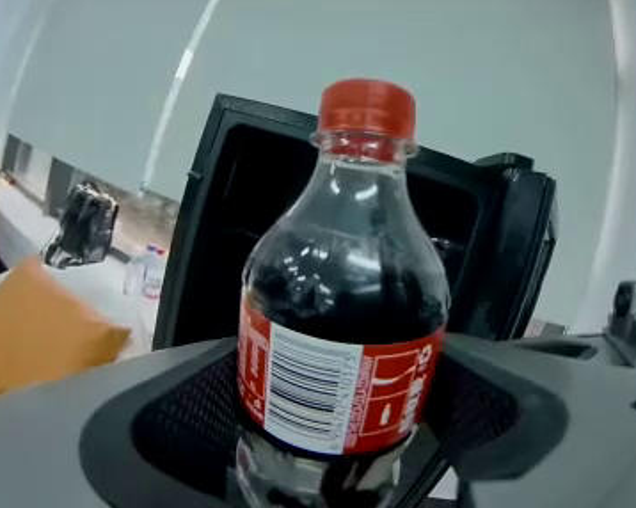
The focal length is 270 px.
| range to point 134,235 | 1.132 metres |
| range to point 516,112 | 0.738 metres |
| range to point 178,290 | 0.333 metres |
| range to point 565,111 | 0.699 metres |
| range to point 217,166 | 0.307 metres |
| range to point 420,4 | 0.704 metres |
